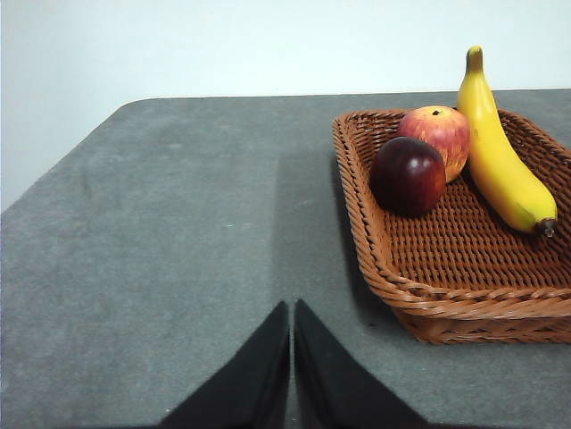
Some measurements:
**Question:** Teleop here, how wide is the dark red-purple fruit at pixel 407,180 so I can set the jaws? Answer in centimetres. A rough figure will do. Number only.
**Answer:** 6

